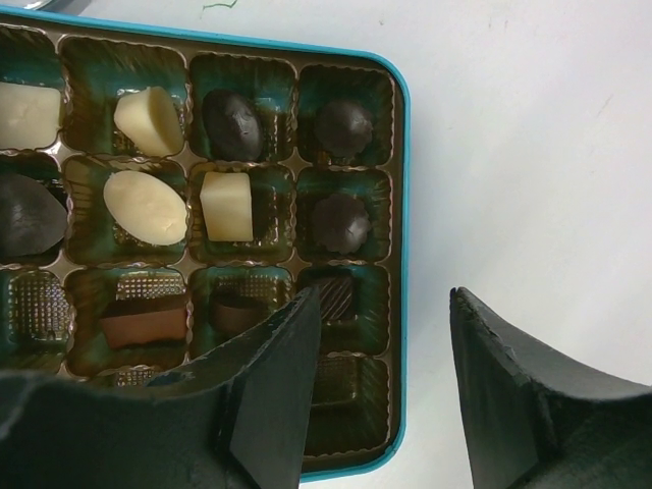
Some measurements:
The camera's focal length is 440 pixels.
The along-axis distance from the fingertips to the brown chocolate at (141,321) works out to 1cm.
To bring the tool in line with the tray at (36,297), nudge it left.
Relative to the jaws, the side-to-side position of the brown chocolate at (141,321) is 10cm left.
